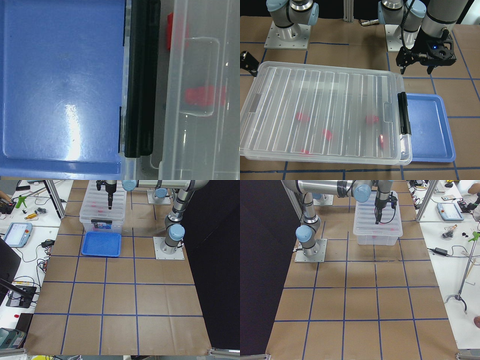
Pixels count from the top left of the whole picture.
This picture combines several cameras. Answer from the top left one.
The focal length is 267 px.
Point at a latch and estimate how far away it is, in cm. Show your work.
Location: (140, 73)
Edge pixels: (128, 74), (156, 76)
Size in pixels = sqrt((156 - 128)**2 + (76 - 74)**2) = 28 px
Real size ~ 3.2 cm
Depth = focal length * real size / size in pixels = 267 * 3.2 / 28 = 30.5 cm
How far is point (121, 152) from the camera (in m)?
0.303
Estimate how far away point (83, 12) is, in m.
0.454
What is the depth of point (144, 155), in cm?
30.0
